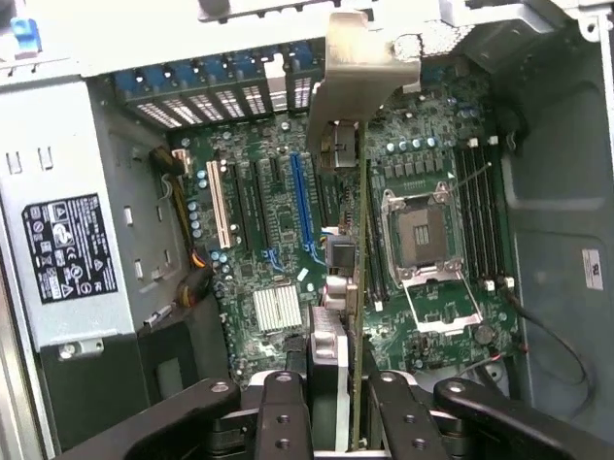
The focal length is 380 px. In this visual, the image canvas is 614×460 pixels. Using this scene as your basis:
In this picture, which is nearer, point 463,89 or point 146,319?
point 146,319

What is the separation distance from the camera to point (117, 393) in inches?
9.59

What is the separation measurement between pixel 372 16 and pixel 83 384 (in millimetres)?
295

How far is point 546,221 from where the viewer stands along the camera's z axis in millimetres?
334

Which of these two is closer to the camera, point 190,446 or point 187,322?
point 190,446

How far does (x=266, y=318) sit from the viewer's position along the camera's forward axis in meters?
0.384

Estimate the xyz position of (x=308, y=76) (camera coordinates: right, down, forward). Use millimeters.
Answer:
(1, -114, 284)

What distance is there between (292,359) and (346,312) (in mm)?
24

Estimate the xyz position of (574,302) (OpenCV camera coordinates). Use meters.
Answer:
(0.220, 0.060, 0.312)

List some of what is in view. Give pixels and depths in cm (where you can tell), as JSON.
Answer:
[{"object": "main board", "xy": [276, 240], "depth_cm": 38.5}, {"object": "graphics card", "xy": [347, 279]}, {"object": "boxy power supply", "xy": [68, 259], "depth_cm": 23.9}, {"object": "open processor socket", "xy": [424, 234], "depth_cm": 38.8}]

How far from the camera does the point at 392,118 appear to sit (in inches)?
15.01

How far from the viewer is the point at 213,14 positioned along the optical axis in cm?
38.7

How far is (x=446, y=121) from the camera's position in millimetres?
383

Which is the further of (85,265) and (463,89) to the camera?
(463,89)

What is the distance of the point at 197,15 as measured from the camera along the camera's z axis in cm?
38.8

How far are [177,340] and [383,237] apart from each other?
0.218 meters

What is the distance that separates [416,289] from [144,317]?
25.8cm

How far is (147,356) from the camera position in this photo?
0.810 ft
